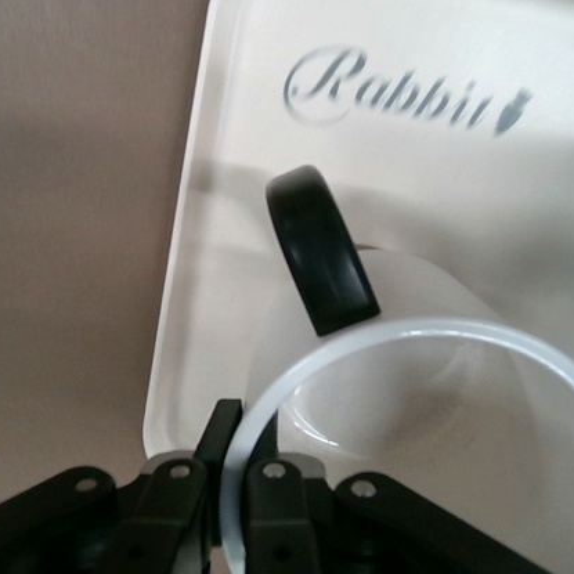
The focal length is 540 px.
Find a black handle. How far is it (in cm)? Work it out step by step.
Location: (321, 246)
Edges: (287, 173), (350, 325)
Size in pixels = √((350 − 287)² + (325 − 173)²) = 165 px
Actual size ≈ 3.9 cm
Depth = focal length × actual size ÷ size in pixels = 540 × 3.9 ÷ 165 = 12.8 cm
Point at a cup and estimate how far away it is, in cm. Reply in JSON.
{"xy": [439, 422], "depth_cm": 20.0}
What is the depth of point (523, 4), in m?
0.182
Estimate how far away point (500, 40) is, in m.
0.185
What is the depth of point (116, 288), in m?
0.207
